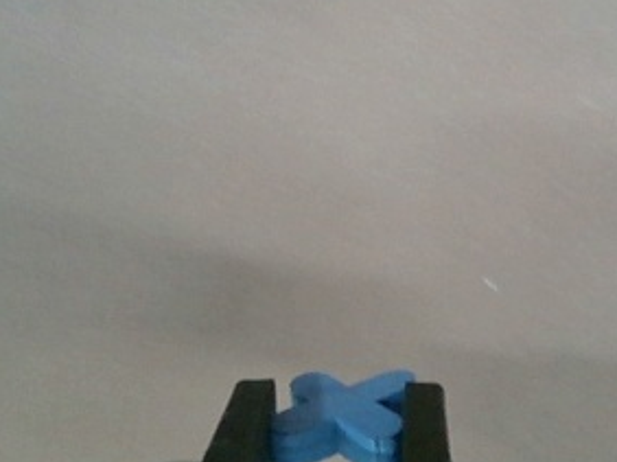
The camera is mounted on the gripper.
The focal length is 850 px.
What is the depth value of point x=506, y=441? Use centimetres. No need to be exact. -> 22
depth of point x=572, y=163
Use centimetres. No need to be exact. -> 20
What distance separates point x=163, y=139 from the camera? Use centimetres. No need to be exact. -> 22
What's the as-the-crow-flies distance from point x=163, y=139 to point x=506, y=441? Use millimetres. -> 118
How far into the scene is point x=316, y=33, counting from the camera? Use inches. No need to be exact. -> 8
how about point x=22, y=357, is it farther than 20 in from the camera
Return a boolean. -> False
